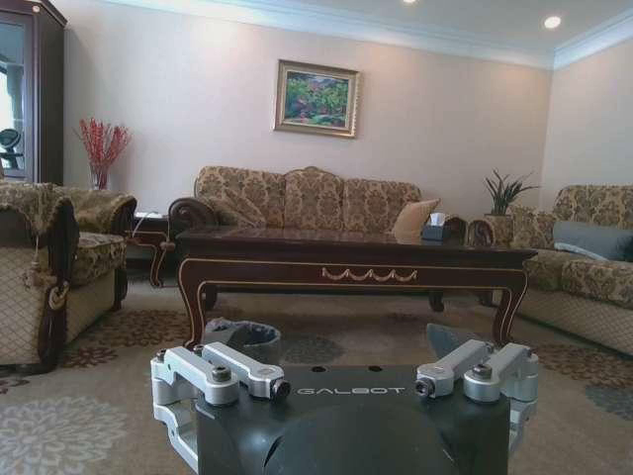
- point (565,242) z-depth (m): 2.56
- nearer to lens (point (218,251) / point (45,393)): point (45,393)
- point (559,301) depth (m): 2.26
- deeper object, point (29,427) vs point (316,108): point (316,108)
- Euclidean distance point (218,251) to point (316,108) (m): 2.54
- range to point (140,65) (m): 3.44
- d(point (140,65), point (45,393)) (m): 3.08
